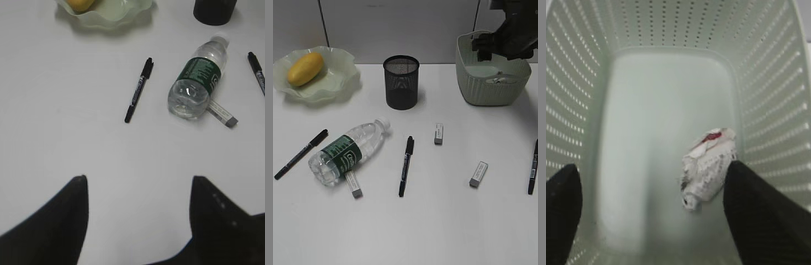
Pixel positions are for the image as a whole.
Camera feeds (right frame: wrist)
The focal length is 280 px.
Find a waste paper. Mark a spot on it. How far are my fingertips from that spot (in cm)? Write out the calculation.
Where the fingertips would meet: pixel (654, 185), depth ≈ 12.1 cm
Waste paper: pixel (707, 168), depth ≈ 21.7 cm
Forward = object depth − fingertip depth = 21.7 − 12.1 = 9.6 cm
Right of the fingertips ≈ 4.0 cm
Down from the fingertips ≈ 0.7 cm
Straight-line distance = √(forward² + right² + down²) = √(9.6² + 4.0² + 0.7²) = 10.4 cm
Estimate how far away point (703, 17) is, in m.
0.22
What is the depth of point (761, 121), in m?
0.21
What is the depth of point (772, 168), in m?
0.19
